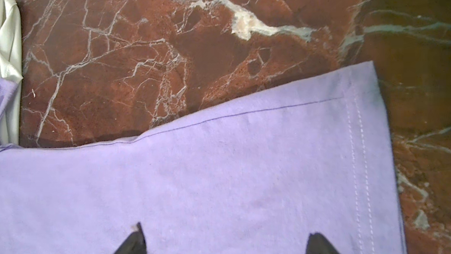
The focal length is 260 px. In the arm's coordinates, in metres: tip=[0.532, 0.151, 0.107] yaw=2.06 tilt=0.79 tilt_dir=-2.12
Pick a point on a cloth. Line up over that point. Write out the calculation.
Cloth: at (271, 168)
Where the gripper would land: (280, 200)
Offset right in the image: about -0.006 m
Offset up in the image: about 0.019 m
Image right, in the arm's axes = (cos(yaw), sin(yaw)) = (cos(2.06), sin(2.06)) = (-0.470, 0.883)
Image up, in the arm's axes = (-sin(yaw), cos(yaw)) = (-0.883, -0.470)
Move = offset right * image right + offset up * image up = -0.006 * (-0.470, 0.883) + 0.019 * (-0.883, -0.470) = (-0.014, -0.014) m
New position = tip + move = (0.532, 0.151) + (-0.014, -0.014) = (0.518, 0.137) m
Length of the move = sqrt((-0.014)^2 + (-0.014)^2) = 0.01980 m
Already lined up (within 0.02 m)? 0.01980 < 0.02, so yes
